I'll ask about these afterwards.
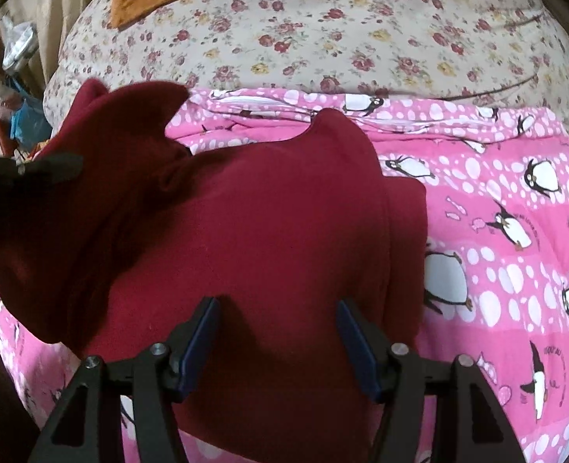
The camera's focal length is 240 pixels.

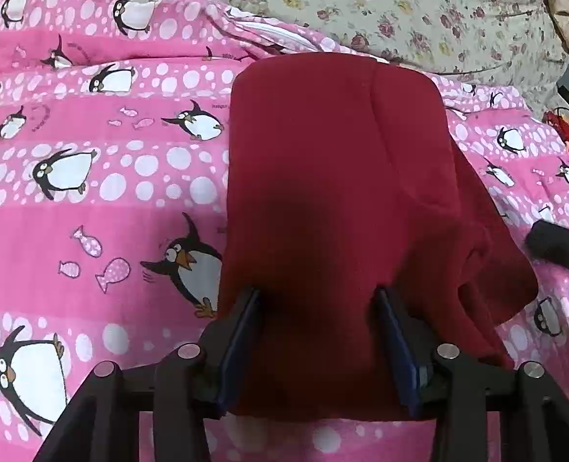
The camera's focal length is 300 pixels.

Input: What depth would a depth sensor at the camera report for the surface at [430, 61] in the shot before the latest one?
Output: around 213 millimeters
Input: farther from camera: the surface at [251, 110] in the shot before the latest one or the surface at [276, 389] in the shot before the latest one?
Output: the surface at [251, 110] in the shot before the latest one
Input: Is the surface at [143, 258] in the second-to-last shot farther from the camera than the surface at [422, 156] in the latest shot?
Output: no
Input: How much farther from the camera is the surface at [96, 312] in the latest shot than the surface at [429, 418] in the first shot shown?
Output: 45 millimeters
